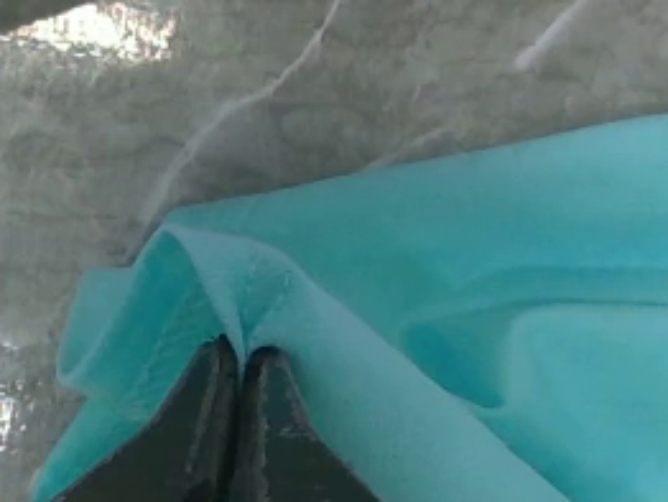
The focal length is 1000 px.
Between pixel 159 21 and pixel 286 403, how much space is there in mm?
126

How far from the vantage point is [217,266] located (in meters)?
0.18

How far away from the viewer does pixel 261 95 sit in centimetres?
22.5

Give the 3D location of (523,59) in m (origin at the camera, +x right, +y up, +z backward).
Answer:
(0.044, 0.045, -0.236)

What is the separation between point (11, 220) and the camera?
0.711 ft

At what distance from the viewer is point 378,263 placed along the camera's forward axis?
22.9 centimetres

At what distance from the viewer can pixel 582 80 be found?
0.24 metres

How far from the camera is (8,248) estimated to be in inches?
8.56

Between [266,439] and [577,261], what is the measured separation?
0.15 meters

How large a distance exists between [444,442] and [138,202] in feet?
0.29

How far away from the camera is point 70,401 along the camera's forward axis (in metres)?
0.23

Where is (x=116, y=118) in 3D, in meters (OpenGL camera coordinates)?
(-0.048, 0.029, -0.219)

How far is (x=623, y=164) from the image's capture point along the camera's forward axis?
236 mm

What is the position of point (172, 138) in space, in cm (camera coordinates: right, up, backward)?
(-3.6, 2.5, -22.2)

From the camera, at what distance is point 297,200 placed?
0.734 feet
